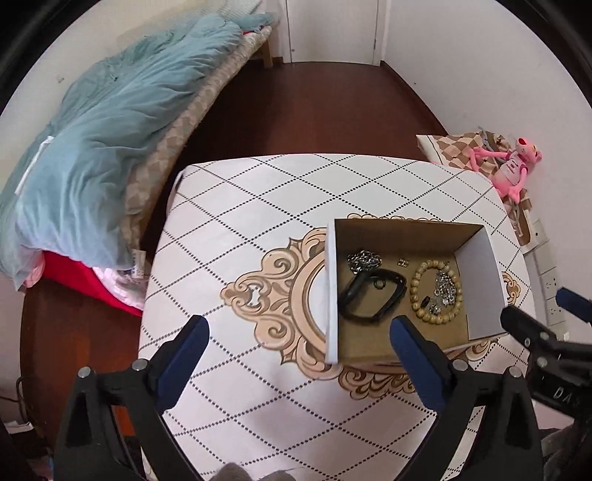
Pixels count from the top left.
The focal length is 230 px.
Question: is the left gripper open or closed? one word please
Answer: open

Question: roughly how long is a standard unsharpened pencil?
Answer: about 19 cm

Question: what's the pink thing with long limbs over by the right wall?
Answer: a pink panther toy

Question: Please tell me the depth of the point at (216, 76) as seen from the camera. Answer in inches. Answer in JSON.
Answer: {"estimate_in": 22.8}

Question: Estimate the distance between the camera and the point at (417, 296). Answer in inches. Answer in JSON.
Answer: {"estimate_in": 8.7}

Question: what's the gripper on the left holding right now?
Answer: nothing

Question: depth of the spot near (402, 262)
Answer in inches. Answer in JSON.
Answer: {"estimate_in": 9.6}

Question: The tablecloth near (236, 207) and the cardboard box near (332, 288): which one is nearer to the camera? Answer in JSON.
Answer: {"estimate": "cardboard box"}

